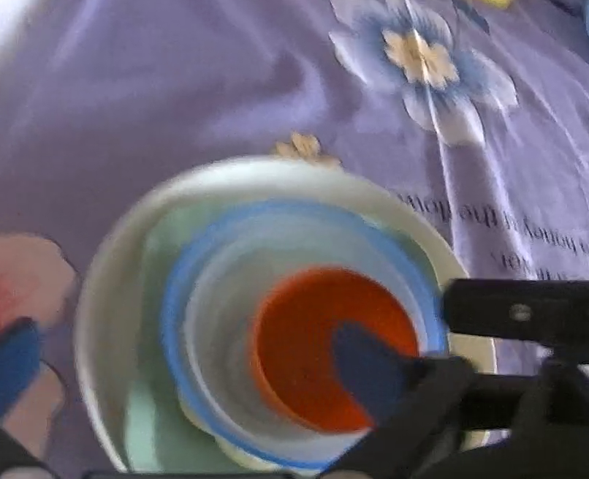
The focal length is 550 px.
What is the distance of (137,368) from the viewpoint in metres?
0.202

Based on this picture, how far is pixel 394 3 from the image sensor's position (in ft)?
1.418

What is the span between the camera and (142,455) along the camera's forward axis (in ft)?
0.609

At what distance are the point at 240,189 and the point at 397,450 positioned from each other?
19.8 centimetres

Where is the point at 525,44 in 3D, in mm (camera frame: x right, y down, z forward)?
(235, -181, 477)

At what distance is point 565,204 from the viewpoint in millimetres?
363

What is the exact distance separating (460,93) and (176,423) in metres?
0.312

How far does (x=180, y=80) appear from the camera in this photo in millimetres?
308

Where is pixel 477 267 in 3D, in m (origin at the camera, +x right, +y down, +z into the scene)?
(0.105, 0.017, 0.299)

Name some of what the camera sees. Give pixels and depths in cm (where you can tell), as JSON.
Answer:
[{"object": "orange bowl", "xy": [327, 347]}, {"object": "clear blue-rimmed bowl", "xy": [217, 303]}, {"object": "pale green square plate", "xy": [155, 427], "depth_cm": 19.6}, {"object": "cream plate", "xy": [107, 266], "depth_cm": 21.5}]

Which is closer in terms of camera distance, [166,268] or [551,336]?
[551,336]

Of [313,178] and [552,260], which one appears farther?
[552,260]

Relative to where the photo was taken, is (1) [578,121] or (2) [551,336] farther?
(1) [578,121]

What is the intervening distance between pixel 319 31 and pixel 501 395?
13.09 inches

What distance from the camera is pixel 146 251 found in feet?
0.744

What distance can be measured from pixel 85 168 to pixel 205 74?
10.2cm

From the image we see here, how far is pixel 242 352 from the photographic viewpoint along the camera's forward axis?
17.4cm

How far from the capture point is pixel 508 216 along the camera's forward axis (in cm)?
33.0
